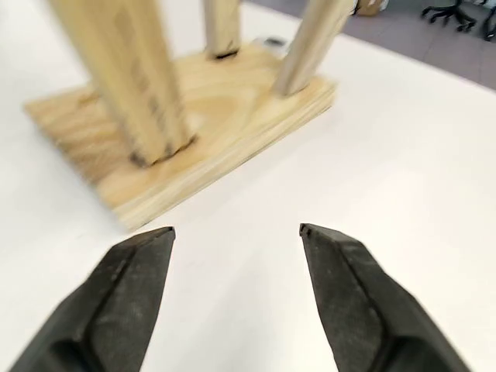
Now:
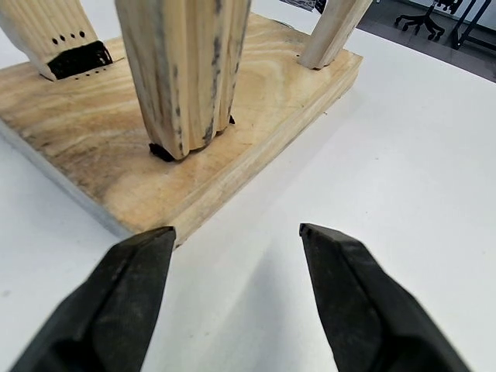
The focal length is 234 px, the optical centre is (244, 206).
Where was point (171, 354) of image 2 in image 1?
hidden
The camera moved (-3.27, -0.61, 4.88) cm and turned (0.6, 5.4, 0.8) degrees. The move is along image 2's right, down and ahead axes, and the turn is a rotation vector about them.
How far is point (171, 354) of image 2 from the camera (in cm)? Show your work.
In image 1: hidden, so can't triangulate
Depth by eye: about 9.8 cm
